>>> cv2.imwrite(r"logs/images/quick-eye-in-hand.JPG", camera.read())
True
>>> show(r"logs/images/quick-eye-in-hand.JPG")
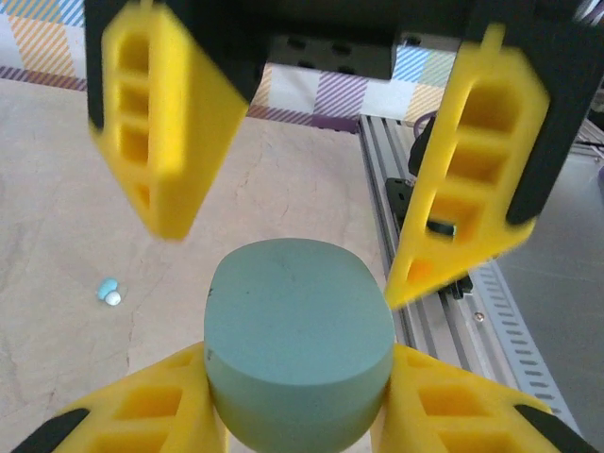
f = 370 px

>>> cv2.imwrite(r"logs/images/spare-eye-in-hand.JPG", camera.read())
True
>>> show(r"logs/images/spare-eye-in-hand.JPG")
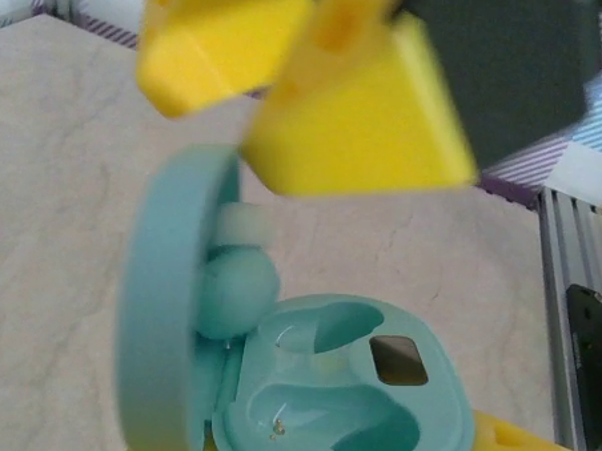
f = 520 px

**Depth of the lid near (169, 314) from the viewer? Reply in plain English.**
Looking through the camera, the lid near (169, 314) is about 6.0cm away.

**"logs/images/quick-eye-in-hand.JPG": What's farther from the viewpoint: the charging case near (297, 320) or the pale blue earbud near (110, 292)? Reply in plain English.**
Out of the charging case near (297, 320) and the pale blue earbud near (110, 292), the one further from the camera is the pale blue earbud.

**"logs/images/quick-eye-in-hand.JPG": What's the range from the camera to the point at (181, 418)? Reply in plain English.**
The photo places the point at (181, 418) at a depth of 5.8cm.

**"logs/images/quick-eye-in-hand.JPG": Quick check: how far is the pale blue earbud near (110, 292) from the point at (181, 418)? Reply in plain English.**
The Euclidean distance from the pale blue earbud near (110, 292) to the point at (181, 418) measures 31.3cm.

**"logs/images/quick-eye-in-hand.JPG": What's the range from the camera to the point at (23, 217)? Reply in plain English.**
By my estimate, the point at (23, 217) is 39.2cm from the camera.

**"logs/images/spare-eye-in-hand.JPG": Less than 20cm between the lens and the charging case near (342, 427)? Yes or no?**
Yes

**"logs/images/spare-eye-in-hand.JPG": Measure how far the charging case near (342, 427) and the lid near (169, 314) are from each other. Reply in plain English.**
The distance from the charging case near (342, 427) to the lid near (169, 314) is 3.4cm.

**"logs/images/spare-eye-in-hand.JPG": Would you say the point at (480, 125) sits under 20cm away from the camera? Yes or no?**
Yes

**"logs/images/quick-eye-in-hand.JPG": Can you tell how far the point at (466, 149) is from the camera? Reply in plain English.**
From the lens, the point at (466, 149) is about 7.9cm away.

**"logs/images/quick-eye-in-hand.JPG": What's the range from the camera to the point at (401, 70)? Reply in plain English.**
The depth of the point at (401, 70) is 65.4cm.

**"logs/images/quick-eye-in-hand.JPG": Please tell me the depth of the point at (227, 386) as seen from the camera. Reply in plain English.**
The z-distance from the camera to the point at (227, 386) is 6.4cm.

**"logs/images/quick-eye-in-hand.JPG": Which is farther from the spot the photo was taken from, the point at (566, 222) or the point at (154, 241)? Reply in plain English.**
For the point at (566, 222) versus the point at (154, 241), the deeper object is the point at (566, 222).

